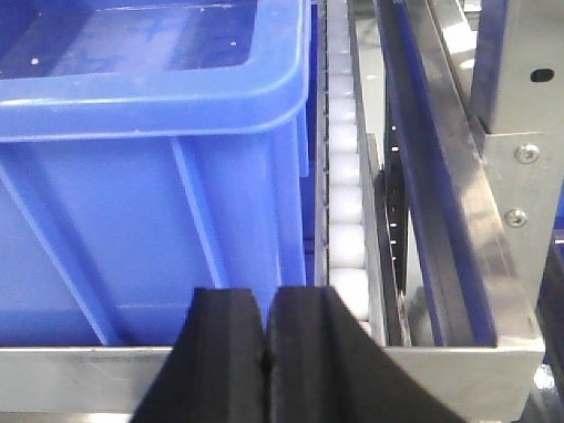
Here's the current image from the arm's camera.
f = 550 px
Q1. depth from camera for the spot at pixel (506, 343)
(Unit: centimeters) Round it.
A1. About 26 cm from the camera.

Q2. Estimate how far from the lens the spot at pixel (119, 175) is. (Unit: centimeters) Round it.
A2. Close to 21 cm.

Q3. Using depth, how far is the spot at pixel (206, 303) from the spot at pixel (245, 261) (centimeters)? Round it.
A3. ~14 cm

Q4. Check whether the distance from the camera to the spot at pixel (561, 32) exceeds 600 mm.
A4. Nope.

